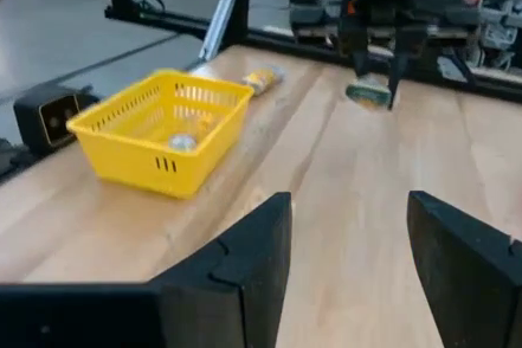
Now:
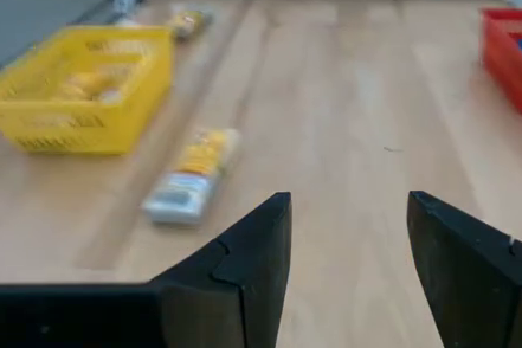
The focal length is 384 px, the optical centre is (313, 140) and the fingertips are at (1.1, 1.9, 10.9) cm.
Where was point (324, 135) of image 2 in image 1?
[375, 223]
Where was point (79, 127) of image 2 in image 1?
[154, 167]
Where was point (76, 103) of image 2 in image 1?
[156, 144]
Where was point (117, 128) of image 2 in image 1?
[186, 174]
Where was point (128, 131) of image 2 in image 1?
[194, 179]
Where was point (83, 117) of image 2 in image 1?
[159, 159]
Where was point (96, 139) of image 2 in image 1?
[166, 181]
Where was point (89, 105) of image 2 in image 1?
[166, 148]
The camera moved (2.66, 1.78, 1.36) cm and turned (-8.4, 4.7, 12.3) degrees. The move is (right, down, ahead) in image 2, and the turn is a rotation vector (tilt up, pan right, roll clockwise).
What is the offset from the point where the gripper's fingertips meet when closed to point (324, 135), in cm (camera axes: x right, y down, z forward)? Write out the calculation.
Match in image 1: (375, 223)
Lens distortion: small
Corrected for the turn = (375, 223) rotated by (8.4, -4.7, -12.3) degrees = (352, 154)
Parallax in x = 352 - 324 = 28 px
Pixels from centre = 352 - 313 = 39 px
Depth = (focal length * move right - pixels from centre * move ahead) / parallax = (384 * 2.66 - 39 * 1.36) / 28 = (1021.44 - 53.04) / 28 = 968.4 / 28 = 34.6 cm
Right of the camera = (x - centre x) * depth / focal length = (324 - 313) * 34.6 / 384 = 1.0 cm
Down from the camera = (y - centre y) * depth / focal length = (135 - 140) * 34.6 / 384 = -0.5 cm
From the fingertips = (right, down, depth) - fingertips = (1.0, -0.5, 34.6) - (1.1, 1.9, 10.9) = (-0.1, -2.4, 23.7) cm
Is that point where the fingertips would close? no
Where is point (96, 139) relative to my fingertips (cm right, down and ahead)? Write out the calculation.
Match in image 1: (166, 181)
Lens distortion: small
Corrected for the turn = (166, 181) rotated by (8.4, -4.7, -12.3) degrees = (137, 160)
Parallax in x = 137 - 96 = 41 px
Pixels from centre = 137 - 313 = -176 px
Depth = (focal length * move right - pixels from centre * move ahead) / parallax = (384 * 2.66 - (-176) * 1.36) / 41 = (1021.44 - (-239.36)) / 41 = 1260.8 / 41 = 30.8 cm
Right of the camera: about -17.6 cm
Down from the camera: about -0.1 cm
From the fingertips = (right, down, depth) - fingertips = (-17.6, -0.1, 30.8) - (1.1, 1.9, 10.9) = (-18.7, -2.0, 19.9) cm
Is that point where the fingertips would close? no
